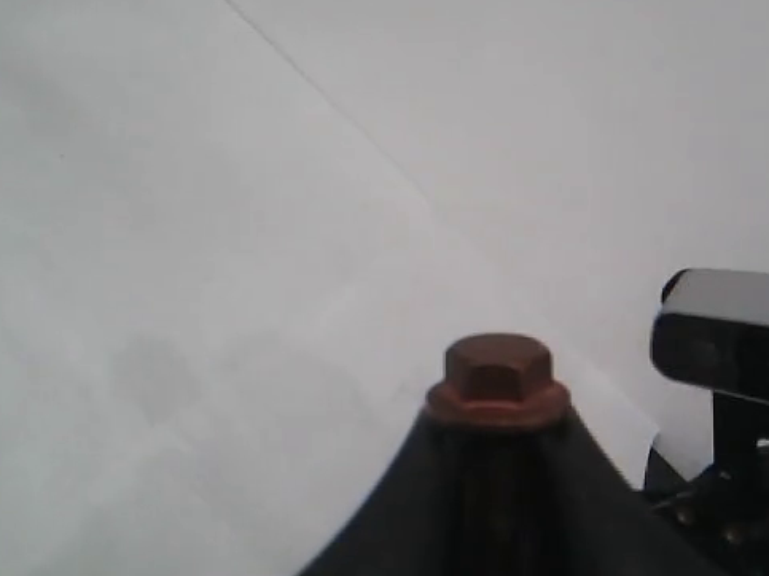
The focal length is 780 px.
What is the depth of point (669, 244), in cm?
57.7
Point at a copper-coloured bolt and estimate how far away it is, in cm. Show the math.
Pixel: (497, 385)
Opposite edges: (440, 382), (558, 382)
Span in pixels = 558 - 440 = 118 px
Real span ≈ 1.7 cm
Depth = focal length · real span / span in pixels = 780 · 1.7 / 118 = 11.2 cm
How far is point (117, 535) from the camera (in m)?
0.341
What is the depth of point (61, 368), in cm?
37.3
